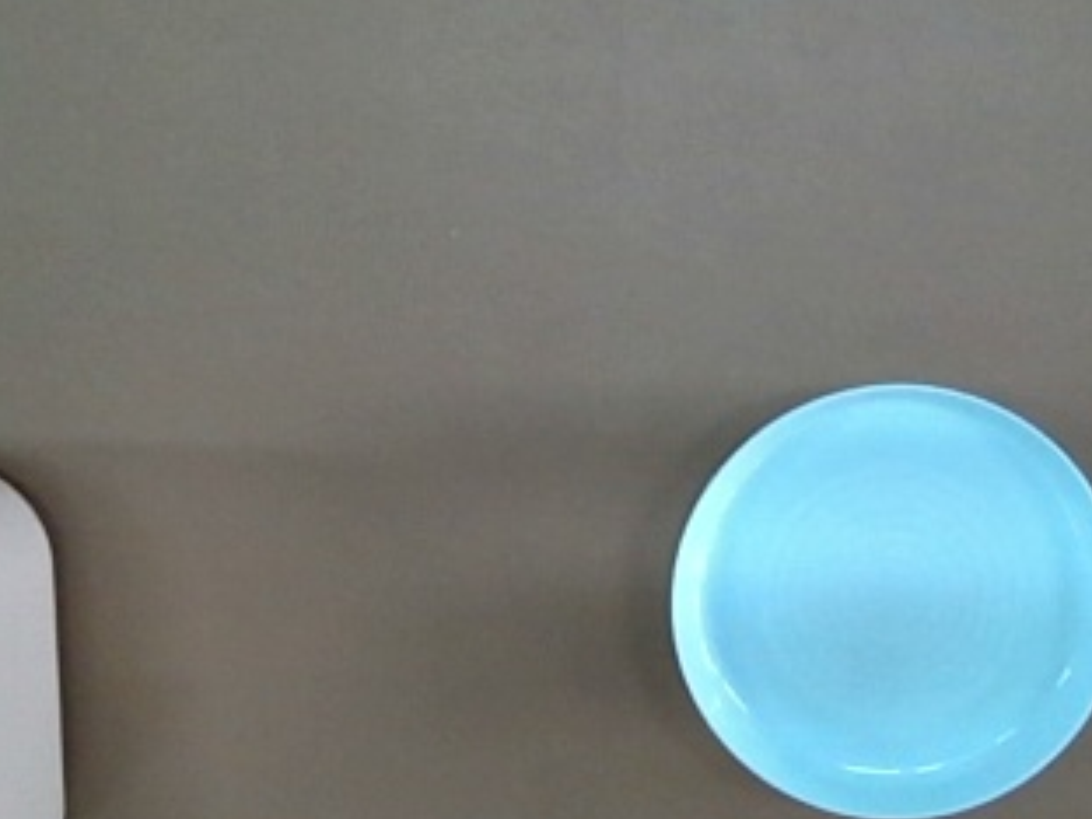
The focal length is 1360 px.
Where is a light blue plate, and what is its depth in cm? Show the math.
Position in the image: (897, 565)
Edges: (897, 386), (897, 817)
Size in pixels = 817 - 386 = 431 px
Real size ~ 18.1 cm
Depth = focal length * real size / size in pixels = 1360 * 18.1 / 431 = 57.1 cm
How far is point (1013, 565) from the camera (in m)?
0.56
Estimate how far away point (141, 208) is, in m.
0.56
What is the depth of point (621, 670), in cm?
58.1
